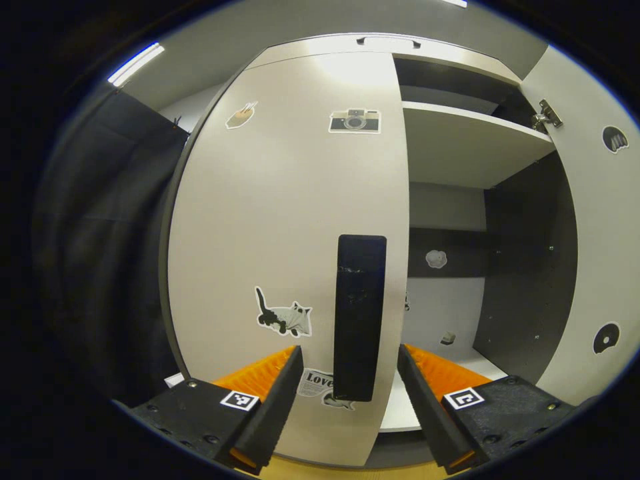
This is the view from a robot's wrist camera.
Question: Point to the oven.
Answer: I can't answer that: there isn't an oven in the photo.

Question: At which pixel can you see a black vertical handle, and how far away, in metres?
Answer: (360, 317), 0.144 m

